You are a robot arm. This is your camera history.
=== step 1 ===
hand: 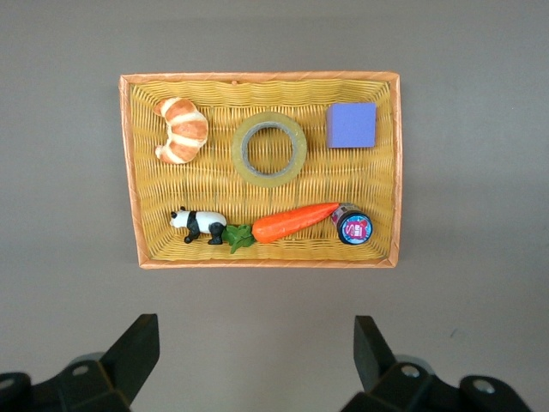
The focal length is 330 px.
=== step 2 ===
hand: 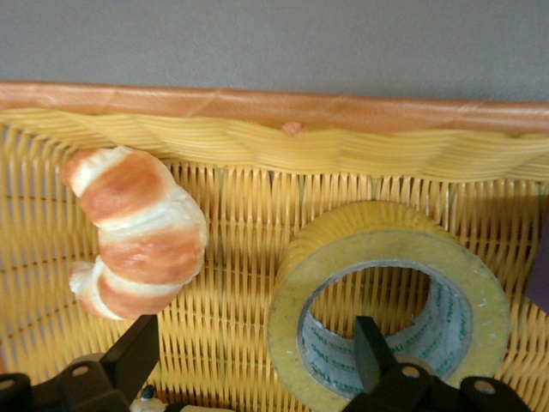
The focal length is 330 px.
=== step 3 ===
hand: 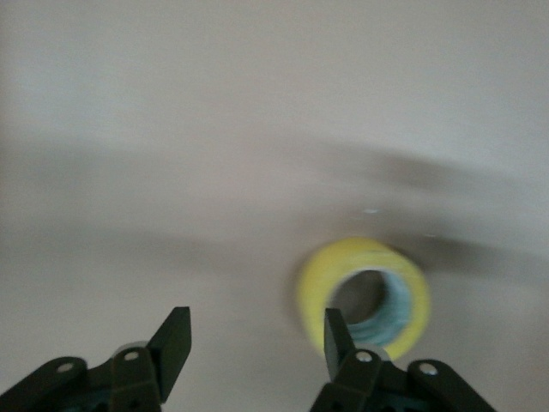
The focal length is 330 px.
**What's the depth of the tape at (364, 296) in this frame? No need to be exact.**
approximately 326 mm

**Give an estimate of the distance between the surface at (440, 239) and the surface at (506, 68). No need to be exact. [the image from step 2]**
approximately 100 mm

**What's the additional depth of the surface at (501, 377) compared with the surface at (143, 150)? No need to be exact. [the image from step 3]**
approximately 63 mm

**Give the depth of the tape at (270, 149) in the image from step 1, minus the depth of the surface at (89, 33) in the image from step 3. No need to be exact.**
253 mm

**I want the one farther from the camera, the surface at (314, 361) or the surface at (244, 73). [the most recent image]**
the surface at (314, 361)

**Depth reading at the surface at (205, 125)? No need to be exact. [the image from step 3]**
approximately 301 mm

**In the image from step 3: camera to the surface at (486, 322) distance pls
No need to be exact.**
approximately 352 mm

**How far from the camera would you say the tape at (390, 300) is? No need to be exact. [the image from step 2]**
approximately 206 mm

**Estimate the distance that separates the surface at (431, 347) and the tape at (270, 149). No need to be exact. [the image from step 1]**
approximately 448 mm

